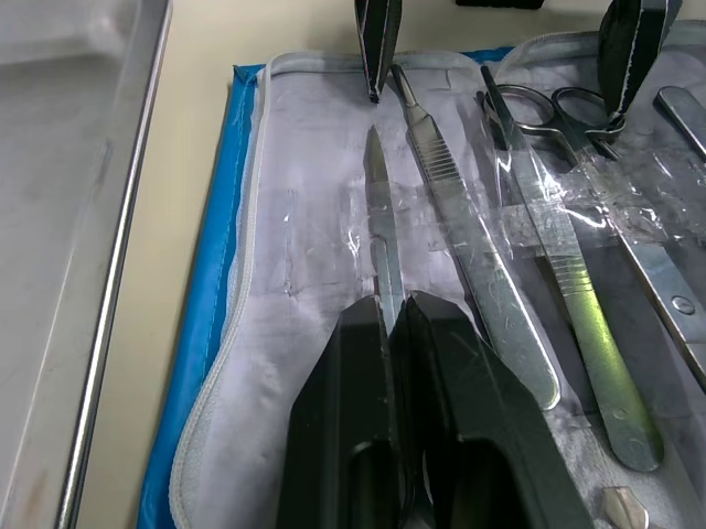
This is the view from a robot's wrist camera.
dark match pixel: Not in this picture.
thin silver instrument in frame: YES.
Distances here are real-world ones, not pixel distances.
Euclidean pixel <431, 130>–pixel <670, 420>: 9.8 cm.
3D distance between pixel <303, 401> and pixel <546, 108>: 12.7 cm.
